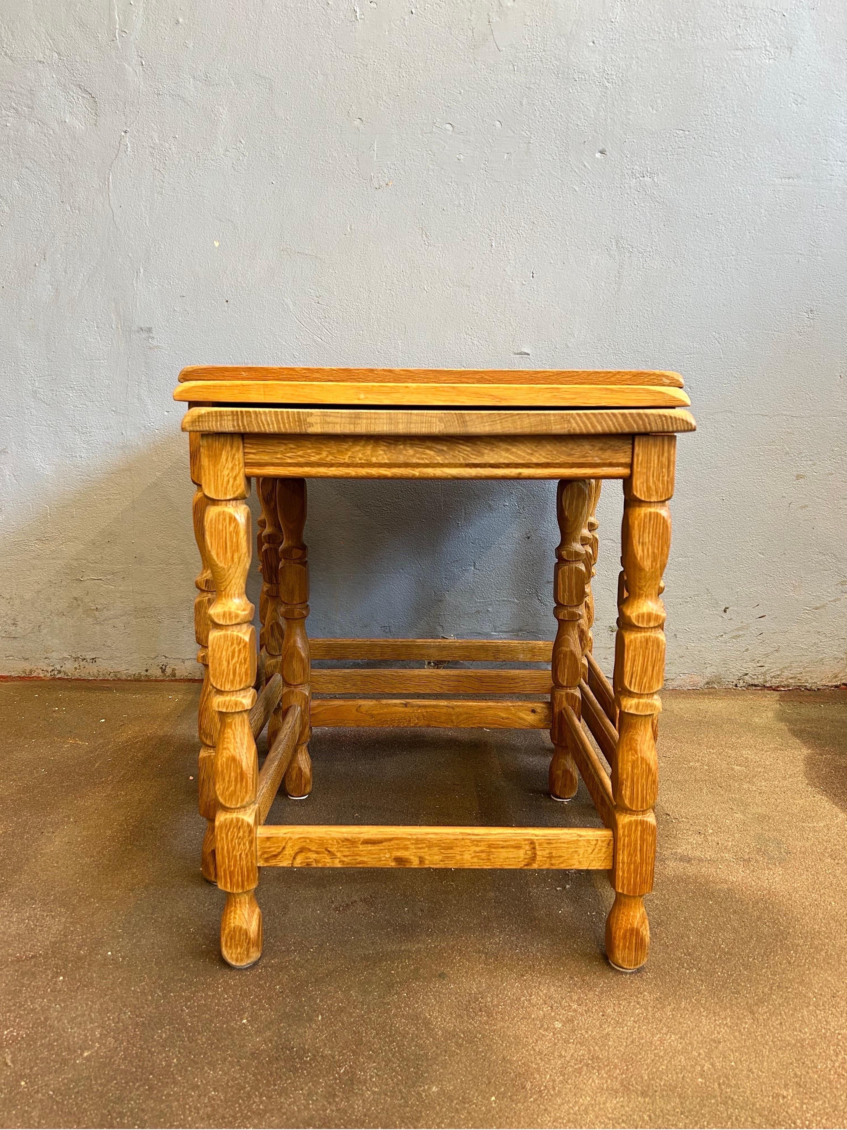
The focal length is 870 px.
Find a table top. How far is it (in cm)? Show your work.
Pixel: (436, 388)
Edges: (179, 388), (684, 392)
Span in the image = sqrt((684 - 179)**2 + (392 - 388)**2) = 505 px
Actual span ~ 42.0 cm
Depth = focal length * actual span / span in the image = 870 * 42.0 / 505 = 72.4 cm
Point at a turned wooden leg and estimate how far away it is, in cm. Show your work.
Pixel: (233, 693)
Edges: (224, 435), (242, 964)
Span in the image = sqrt((242 - 224)**2 + (964 - 435)**2) = 529 px
Actual span ~ 45.8 cm
Depth = focal length * actual span / span in the image = 870 * 45.8 / 529 = 75.3 cm
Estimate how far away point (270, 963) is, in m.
0.79
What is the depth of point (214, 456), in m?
0.73
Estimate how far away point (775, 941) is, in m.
0.82
